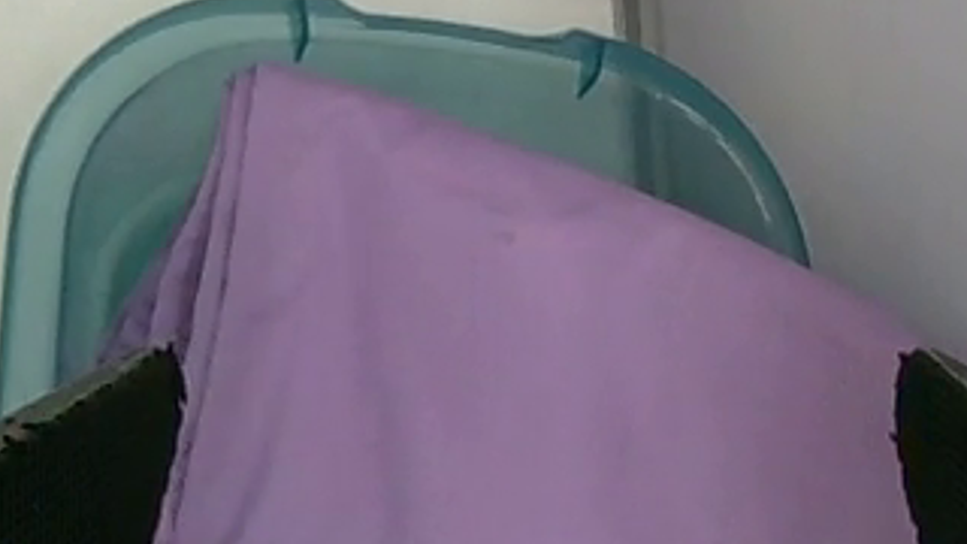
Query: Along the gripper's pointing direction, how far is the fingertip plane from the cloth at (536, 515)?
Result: 7.2 cm
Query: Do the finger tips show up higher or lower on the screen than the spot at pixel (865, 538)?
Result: higher
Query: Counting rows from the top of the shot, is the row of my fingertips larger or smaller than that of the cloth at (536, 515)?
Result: smaller
